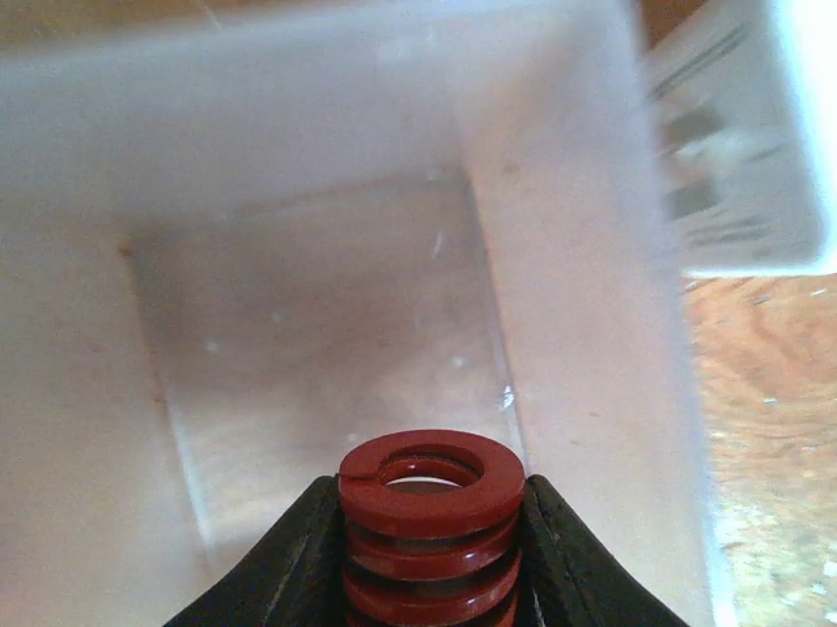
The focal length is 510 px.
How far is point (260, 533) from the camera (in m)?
0.135
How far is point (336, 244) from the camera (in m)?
0.132
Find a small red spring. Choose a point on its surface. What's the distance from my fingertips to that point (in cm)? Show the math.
Where the fingertips would meet: pixel (431, 498), depth ≈ 9.5 cm
Small red spring: pixel (432, 547), depth ≈ 7.1 cm
Ahead = object depth - fingertip depth = 7.1 - 9.5 = -2.4 cm
Right of the fingertips ≈ 0.0 cm
Down from the fingertips ≈ -0.2 cm
Straight-line distance = √(ahead² + right² + down²) = √((-2.4)² + 0.0² + (-0.2)²) = 2.4 cm
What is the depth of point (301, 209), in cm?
13.0
